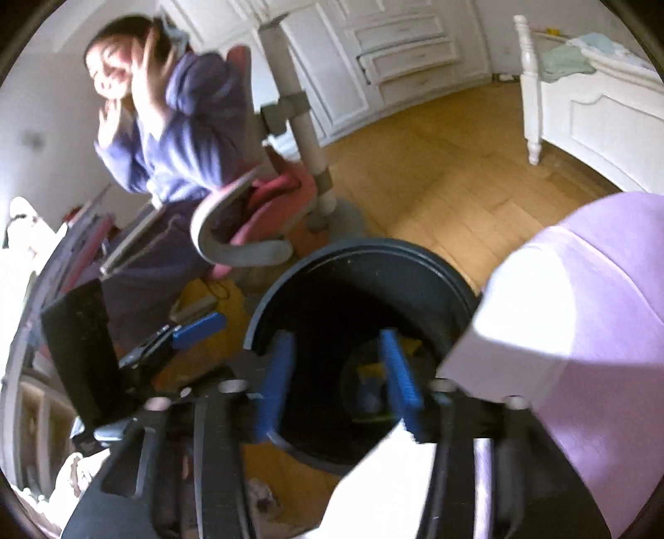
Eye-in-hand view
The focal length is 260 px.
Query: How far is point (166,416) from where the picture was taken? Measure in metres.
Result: 0.07 m.
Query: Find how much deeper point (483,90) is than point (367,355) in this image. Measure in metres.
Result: 0.96 m more distance.
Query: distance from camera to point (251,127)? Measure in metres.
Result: Point (251,127) sits about 0.49 m away.
